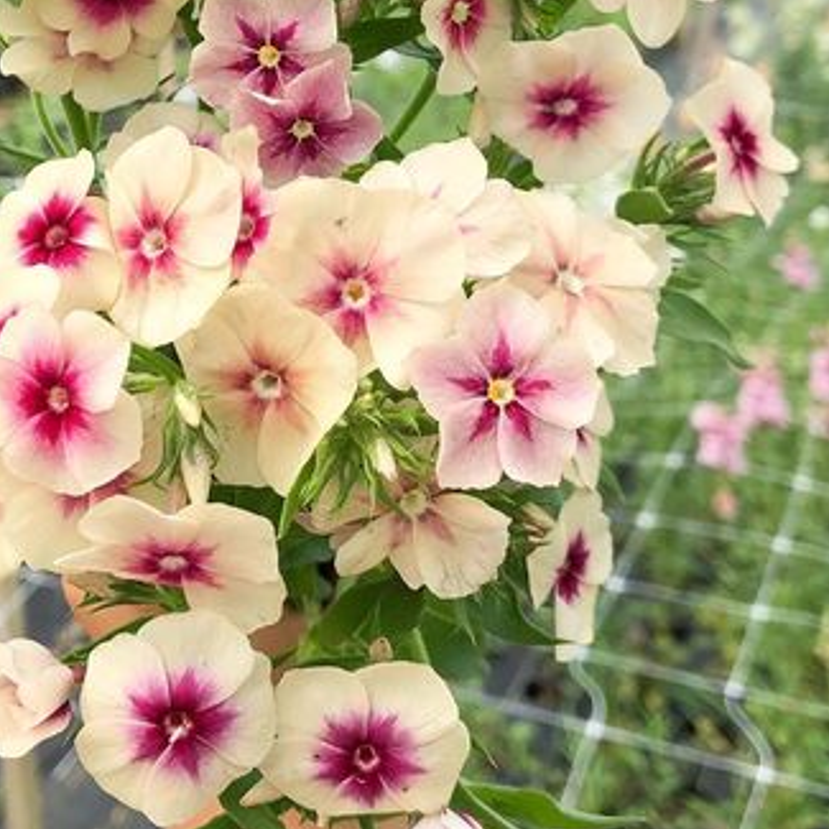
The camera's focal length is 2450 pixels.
Roughly how far is the green leaf at (542, 809) from the green stem at (414, 105) in the actual scene?
roughly 10.7 cm
Which is nearer to us in this shot, the green stem at (414, 105) or the flower with pink center at (184, 557)?
the flower with pink center
Estimate the green stem at (414, 105)'s real width, not how big it looks in the image.
roughly 0.2 cm
Looking at this photo, what's the depth of the green leaf at (542, 809)?
roughly 35.7 cm
